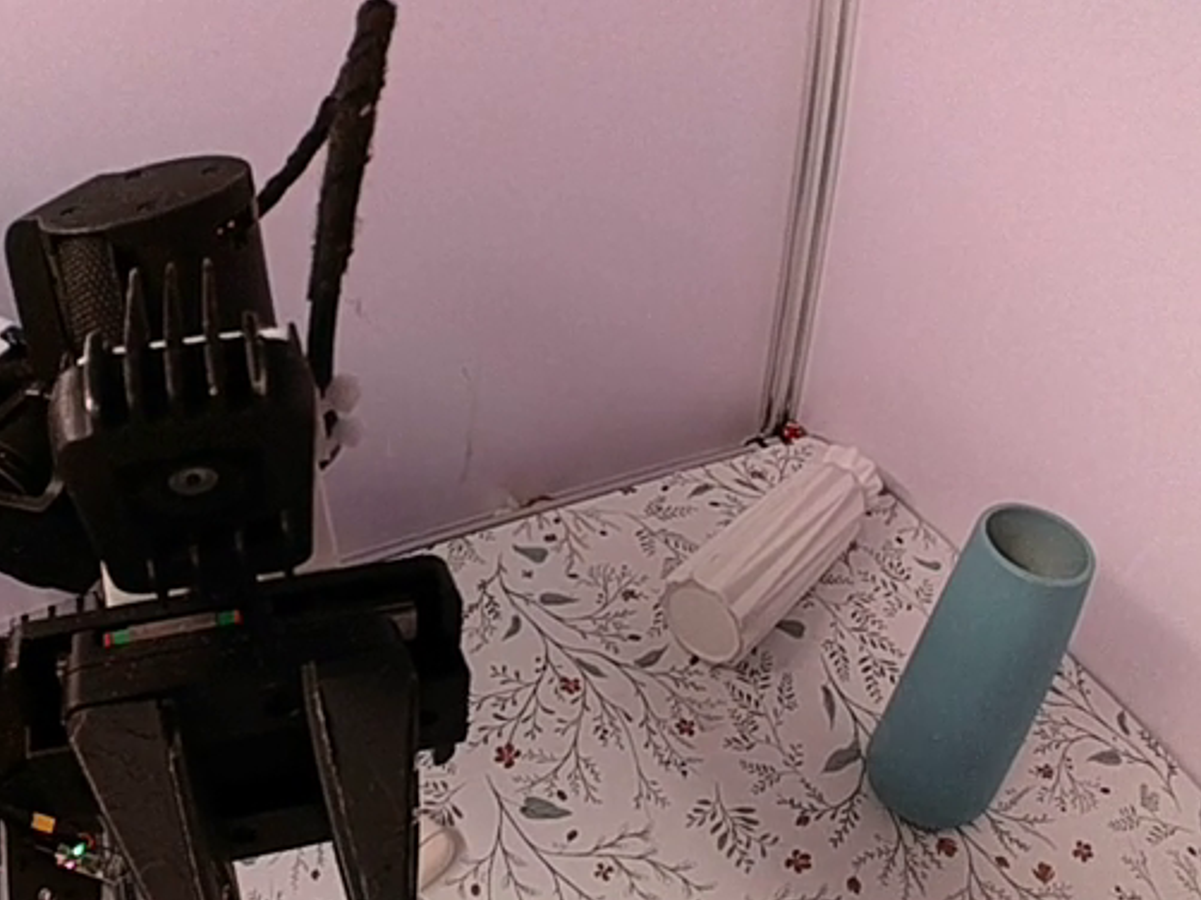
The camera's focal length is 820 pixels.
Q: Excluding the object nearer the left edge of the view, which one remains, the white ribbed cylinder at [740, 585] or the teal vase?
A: The teal vase.
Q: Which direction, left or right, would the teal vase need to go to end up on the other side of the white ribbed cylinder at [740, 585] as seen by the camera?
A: Left.
